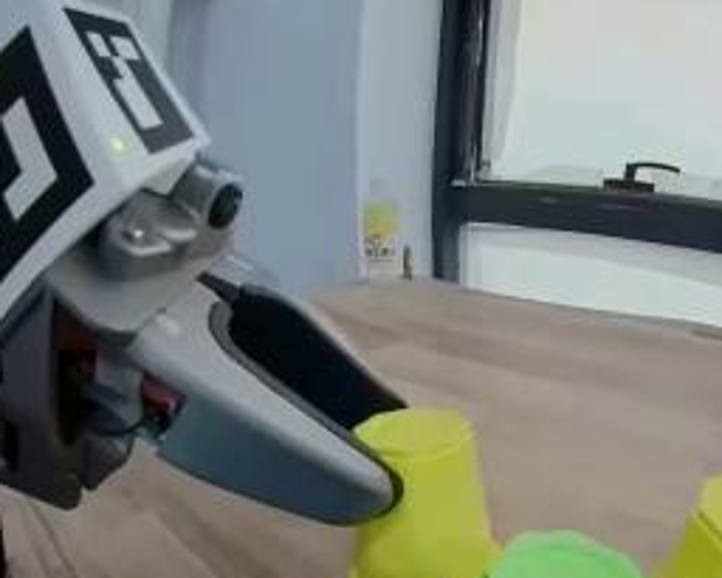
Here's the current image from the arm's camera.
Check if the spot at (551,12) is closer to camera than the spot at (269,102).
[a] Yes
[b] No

a

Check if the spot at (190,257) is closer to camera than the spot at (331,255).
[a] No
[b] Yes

b

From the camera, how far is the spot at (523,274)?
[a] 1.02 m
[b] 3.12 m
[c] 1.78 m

a

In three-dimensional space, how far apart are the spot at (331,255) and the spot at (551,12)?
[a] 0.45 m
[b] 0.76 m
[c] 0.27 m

b

